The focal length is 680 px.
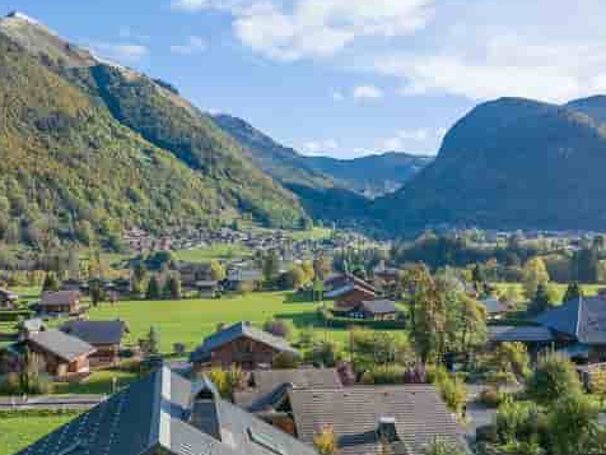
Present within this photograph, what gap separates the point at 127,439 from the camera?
11842mm

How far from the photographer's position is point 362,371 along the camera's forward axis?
46248mm

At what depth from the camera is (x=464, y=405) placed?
39.7 m

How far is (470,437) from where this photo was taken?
110 ft

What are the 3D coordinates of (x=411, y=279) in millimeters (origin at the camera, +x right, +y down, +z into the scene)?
(10063, 4850, 63976)

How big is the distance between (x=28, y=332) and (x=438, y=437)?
48.1 m

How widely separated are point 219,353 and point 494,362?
20722 millimetres

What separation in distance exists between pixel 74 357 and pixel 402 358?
25.4 metres

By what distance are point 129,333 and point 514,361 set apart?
128 ft

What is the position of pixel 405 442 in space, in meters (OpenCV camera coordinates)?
(3.70, 7.84, 25.24)

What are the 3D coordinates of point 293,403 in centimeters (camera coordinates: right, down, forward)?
(-40, 690, 2687)

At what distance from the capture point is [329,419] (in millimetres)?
26022

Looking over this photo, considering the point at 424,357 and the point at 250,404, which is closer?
the point at 250,404

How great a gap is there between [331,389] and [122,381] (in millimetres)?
28568

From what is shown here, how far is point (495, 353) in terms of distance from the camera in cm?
5172

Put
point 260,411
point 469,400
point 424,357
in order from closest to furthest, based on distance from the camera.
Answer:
point 260,411, point 469,400, point 424,357

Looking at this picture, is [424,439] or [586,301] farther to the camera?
[586,301]

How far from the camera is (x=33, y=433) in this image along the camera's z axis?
34.5 metres

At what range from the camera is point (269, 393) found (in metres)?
35.3

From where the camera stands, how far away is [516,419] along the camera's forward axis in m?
31.3

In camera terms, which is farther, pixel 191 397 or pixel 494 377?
pixel 494 377

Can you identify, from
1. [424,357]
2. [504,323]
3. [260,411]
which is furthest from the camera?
[504,323]

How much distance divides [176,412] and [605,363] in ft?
152
